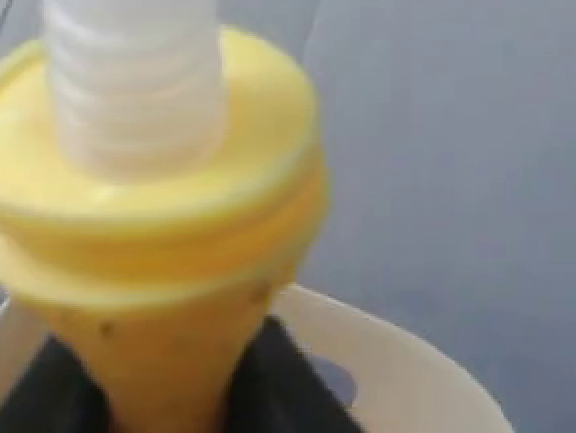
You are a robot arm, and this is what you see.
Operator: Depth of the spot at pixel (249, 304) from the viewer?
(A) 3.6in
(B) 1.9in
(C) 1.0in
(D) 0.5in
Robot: (A)
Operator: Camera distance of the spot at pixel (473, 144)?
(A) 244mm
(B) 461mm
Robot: (B)
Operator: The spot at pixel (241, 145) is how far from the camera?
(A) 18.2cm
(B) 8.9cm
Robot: (B)
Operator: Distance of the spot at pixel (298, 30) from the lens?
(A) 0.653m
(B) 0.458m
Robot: (B)
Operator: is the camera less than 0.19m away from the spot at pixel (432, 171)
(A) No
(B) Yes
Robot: (A)
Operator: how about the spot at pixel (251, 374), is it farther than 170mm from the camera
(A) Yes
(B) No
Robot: (B)
